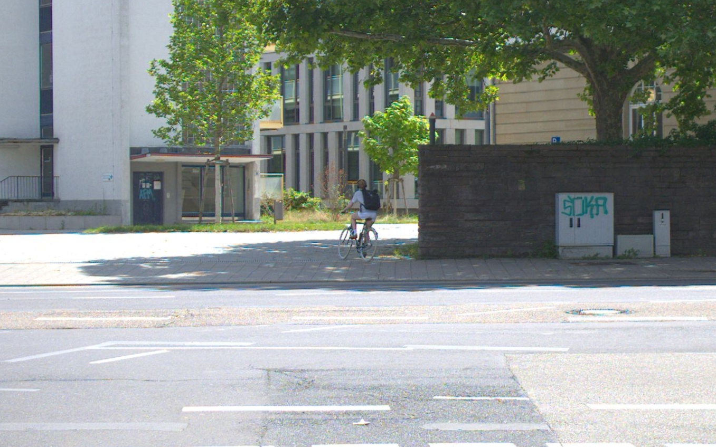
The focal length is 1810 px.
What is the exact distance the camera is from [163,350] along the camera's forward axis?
54.9 feet

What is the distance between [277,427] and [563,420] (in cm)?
190

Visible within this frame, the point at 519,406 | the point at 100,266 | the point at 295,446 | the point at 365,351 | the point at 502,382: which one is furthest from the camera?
the point at 100,266

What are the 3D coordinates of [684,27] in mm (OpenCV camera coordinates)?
(5750, -3439, 31732)

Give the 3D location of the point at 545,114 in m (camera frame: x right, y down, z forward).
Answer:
(6.31, -3.64, 60.90)

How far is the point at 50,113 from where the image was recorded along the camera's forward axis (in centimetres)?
7115

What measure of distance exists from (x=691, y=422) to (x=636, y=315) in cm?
869

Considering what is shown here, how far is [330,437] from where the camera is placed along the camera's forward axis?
10.9 m

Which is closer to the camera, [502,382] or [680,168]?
[502,382]

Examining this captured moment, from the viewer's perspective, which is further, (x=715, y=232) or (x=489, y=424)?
(x=715, y=232)

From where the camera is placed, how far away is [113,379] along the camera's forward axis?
1445 centimetres

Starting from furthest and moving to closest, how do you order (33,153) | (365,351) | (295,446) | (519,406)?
1. (33,153)
2. (365,351)
3. (519,406)
4. (295,446)

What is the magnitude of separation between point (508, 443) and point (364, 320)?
356 inches

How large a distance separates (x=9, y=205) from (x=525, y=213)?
3562 cm

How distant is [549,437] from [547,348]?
617 cm

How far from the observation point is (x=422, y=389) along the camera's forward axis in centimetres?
1375

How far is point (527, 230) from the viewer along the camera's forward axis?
37.2m

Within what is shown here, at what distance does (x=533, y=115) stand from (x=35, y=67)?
68.5 ft

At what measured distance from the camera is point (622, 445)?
35.0 feet

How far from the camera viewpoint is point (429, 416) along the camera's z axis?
12.1m

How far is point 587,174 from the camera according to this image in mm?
37228

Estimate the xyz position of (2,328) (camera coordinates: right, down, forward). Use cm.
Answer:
(-376, 110, 1926)

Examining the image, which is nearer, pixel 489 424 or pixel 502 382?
pixel 489 424
